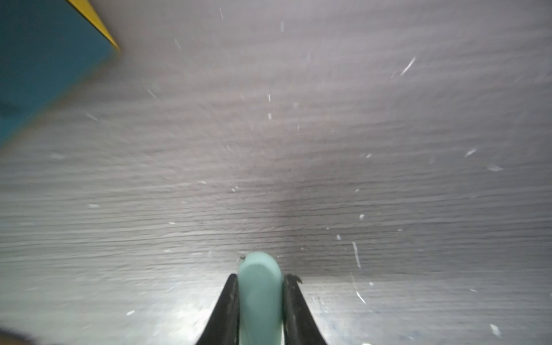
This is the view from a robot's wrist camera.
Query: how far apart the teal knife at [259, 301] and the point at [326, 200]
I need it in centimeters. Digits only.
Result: 8.4
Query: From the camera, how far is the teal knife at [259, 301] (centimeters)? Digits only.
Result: 8.2
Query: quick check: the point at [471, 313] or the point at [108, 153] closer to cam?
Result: point at [471, 313]
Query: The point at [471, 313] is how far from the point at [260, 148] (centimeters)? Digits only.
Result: 17.7
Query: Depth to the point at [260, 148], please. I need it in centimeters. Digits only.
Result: 15.4
